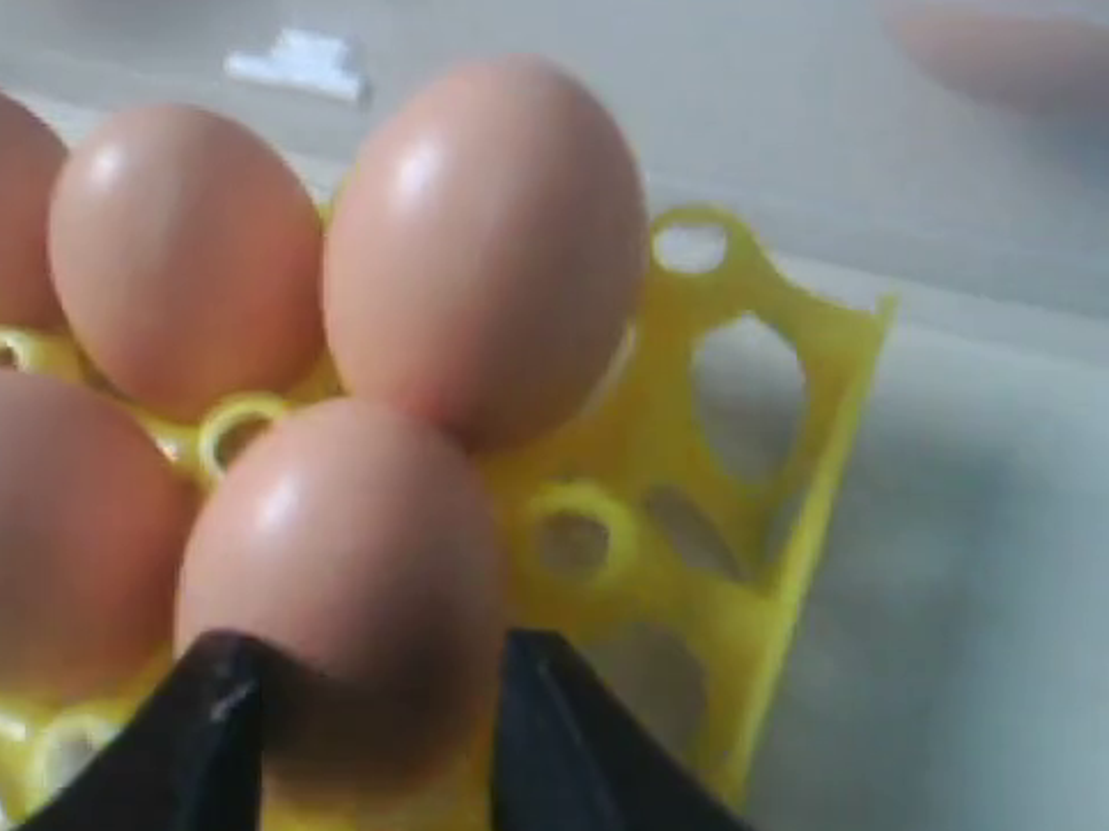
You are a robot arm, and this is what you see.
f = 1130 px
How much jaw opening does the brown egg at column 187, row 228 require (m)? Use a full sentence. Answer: The estimated width of the brown egg at column 187, row 228 is 0.039 m.
